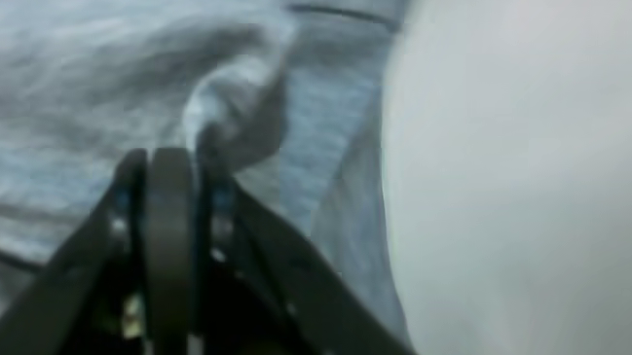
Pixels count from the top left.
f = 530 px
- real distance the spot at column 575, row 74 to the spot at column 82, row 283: 6.7 in
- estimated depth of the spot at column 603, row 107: 7.6 in
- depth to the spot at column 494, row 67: 7.4 in
